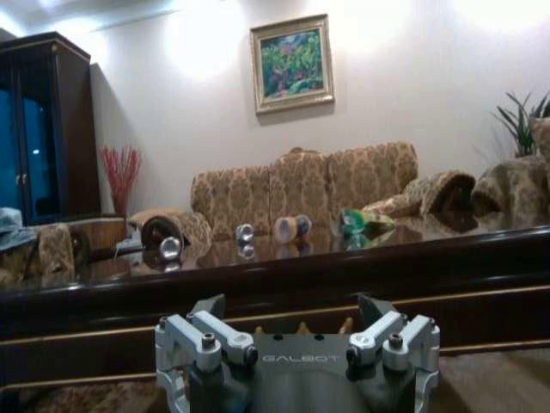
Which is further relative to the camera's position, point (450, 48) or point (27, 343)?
point (450, 48)

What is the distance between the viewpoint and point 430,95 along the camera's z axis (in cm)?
266.0

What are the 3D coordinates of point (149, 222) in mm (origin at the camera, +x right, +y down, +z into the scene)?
(-931, 57, 2006)

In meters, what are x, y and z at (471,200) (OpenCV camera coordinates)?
(1.136, -0.052, 1.625)

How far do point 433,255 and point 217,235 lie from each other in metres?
2.036

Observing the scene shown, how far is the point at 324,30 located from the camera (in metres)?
2.754

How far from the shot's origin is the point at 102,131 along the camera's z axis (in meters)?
3.027

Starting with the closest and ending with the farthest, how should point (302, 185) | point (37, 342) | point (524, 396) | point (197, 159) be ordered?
point (37, 342) < point (524, 396) < point (302, 185) < point (197, 159)

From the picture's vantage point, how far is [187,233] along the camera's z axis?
2069 mm

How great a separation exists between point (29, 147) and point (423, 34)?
12.770ft

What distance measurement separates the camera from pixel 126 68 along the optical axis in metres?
2.997

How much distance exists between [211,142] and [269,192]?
830 millimetres

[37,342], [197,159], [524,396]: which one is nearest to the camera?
[37,342]

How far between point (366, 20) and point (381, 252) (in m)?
2.651

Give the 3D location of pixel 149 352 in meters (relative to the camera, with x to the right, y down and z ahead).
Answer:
(-0.330, 0.271, 0.714)

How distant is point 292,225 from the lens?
2.999 ft

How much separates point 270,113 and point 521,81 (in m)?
2.356

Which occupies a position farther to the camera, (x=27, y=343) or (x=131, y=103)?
(x=131, y=103)

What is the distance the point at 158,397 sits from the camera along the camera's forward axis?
1.284 m

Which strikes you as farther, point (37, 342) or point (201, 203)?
point (201, 203)

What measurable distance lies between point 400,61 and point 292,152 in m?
1.239

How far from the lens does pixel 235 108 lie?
2.877m

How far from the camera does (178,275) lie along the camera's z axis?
67.1cm
